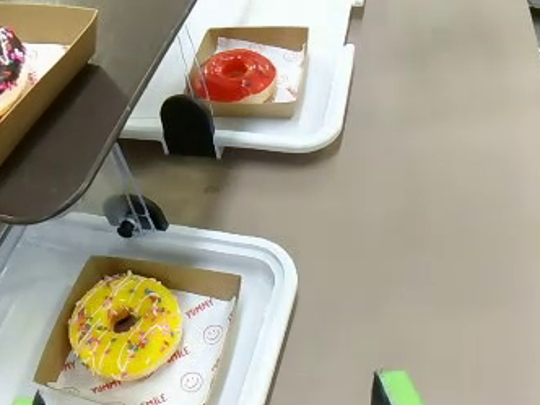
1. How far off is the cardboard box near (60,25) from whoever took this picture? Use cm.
39.7 centimetres
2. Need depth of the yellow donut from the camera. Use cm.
47.6 centimetres
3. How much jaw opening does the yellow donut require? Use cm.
9.0 centimetres
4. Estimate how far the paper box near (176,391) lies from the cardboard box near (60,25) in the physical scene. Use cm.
29.0 centimetres
